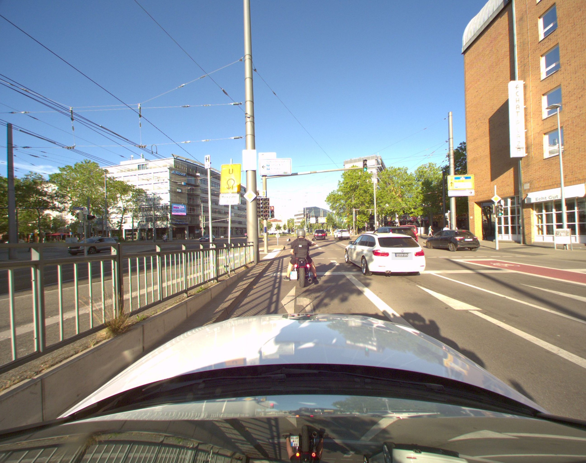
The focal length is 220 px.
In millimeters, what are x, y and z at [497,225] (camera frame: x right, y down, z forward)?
(18027, -370, 19751)

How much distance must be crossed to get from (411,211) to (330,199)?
22.3 m

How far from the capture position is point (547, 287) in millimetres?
5645

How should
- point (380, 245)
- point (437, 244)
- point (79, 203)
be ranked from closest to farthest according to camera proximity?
1. point (380, 245)
2. point (437, 244)
3. point (79, 203)

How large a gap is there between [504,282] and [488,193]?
19.1m

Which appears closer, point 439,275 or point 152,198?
point 439,275

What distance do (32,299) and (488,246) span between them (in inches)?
900

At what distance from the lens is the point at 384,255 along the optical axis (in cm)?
679

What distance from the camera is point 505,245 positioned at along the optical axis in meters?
16.5

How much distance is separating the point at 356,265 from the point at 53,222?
103172 mm

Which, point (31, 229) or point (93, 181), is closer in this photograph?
point (93, 181)

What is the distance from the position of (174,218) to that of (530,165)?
74.5 metres

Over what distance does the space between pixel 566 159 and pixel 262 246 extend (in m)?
23.1

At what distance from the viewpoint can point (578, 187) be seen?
13500 mm

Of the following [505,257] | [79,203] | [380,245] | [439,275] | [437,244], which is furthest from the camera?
[79,203]

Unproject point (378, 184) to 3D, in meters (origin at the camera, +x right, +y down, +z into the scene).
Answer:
(25.44, -14.13, 68.67)

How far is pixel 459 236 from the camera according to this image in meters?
14.7

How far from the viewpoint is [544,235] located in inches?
626

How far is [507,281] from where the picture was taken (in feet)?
20.5

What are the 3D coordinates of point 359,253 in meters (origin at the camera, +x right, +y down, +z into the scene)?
(2.30, 0.86, 8.07)

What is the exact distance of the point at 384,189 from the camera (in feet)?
209

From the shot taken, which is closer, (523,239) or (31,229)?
(523,239)

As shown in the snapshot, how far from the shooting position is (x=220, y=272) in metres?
5.67
